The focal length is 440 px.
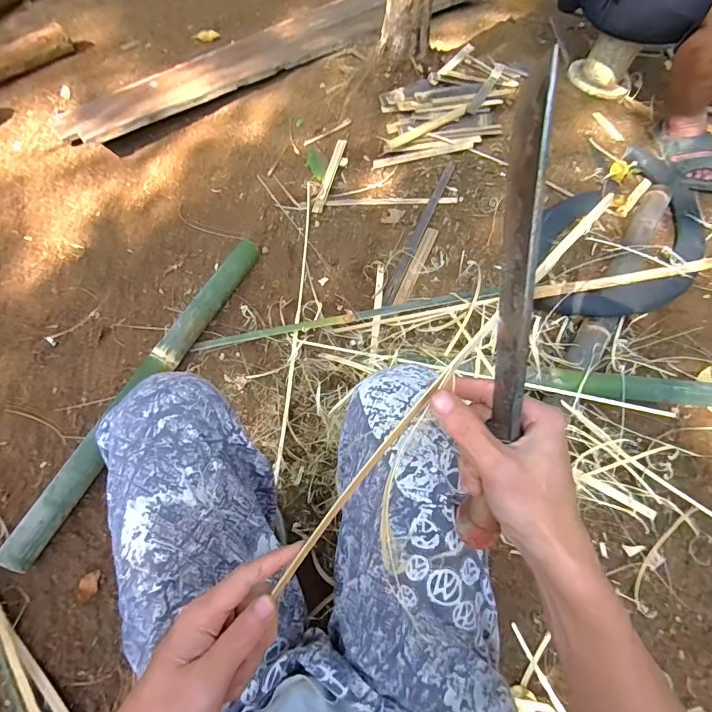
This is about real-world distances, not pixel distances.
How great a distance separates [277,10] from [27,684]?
2.043 metres

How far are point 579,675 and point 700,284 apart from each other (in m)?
1.061

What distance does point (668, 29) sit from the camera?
100.4cm

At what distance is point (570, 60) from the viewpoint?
1.463m

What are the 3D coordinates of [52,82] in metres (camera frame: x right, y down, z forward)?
(-0.996, -0.898, 1.430)

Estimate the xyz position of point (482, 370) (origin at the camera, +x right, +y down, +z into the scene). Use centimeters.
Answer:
(24.9, 2.8, 85.4)

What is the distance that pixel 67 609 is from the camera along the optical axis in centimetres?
71.4

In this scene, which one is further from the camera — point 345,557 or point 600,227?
point 600,227

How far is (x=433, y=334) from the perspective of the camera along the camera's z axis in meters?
0.956

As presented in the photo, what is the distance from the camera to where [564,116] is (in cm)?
131.4

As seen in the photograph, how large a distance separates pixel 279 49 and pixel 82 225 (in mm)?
856

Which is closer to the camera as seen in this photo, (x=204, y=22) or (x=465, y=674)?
(x=465, y=674)

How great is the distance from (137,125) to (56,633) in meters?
1.228

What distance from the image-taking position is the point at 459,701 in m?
0.392

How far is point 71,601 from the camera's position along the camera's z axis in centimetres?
72.0

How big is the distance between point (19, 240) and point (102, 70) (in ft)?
2.519

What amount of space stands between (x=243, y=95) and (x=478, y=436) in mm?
1421

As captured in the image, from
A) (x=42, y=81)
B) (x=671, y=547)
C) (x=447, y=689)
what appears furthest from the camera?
(x=42, y=81)

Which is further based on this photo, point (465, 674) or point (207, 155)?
point (207, 155)

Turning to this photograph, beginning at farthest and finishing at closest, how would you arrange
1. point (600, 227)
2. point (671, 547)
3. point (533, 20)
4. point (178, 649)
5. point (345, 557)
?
point (533, 20) → point (600, 227) → point (671, 547) → point (345, 557) → point (178, 649)

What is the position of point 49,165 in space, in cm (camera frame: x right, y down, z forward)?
(-87.0, -54.1, 123.6)

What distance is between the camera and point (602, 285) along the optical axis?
92.5 cm

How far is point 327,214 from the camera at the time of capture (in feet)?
3.560
